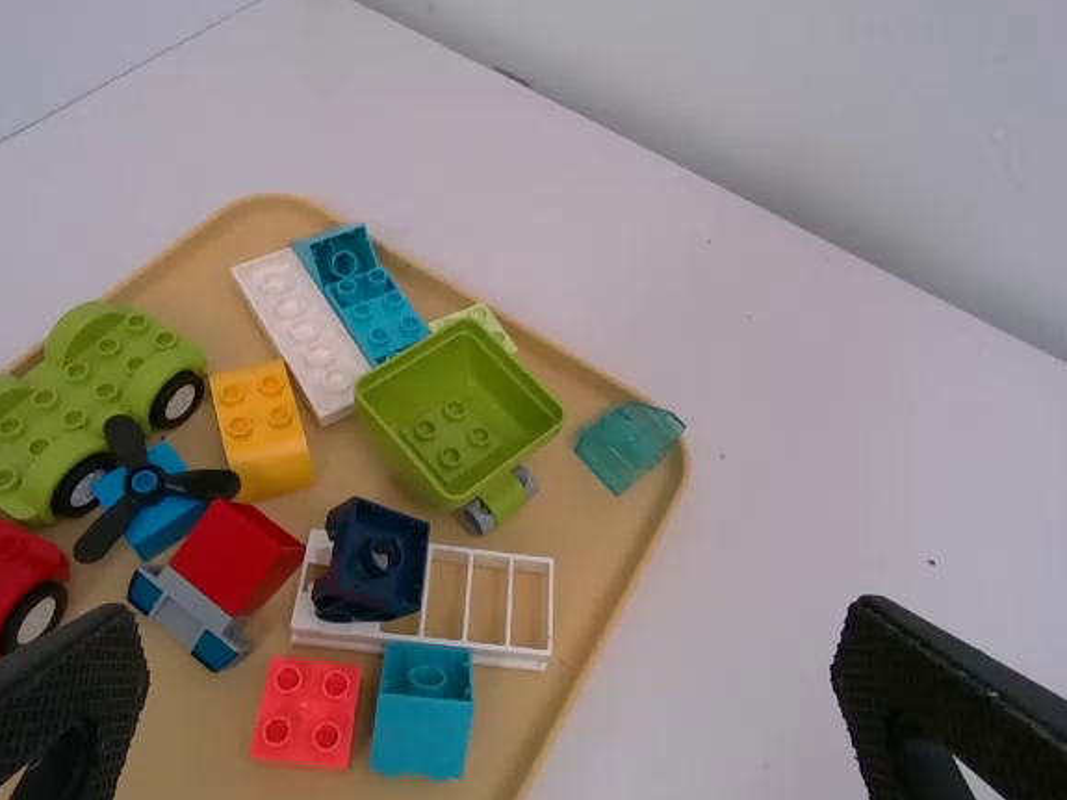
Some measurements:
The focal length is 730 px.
> Should the yellow brick near x=262, y=431 be slid right or left to be centred horizontally, assuming the camera doesn't move?
right
> in the frame, does the yellow brick near x=262, y=431 sit left or right of the green bin near x=457, y=412?
left
> Is the yellow brick near x=262, y=431 narrow enough to fit between gripper fingers opened all the way to 6 cm?
yes
> Looking at this image, is the wooden tray near x=594, y=643 placed to the right or the left of the yellow brick near x=262, y=431?
right
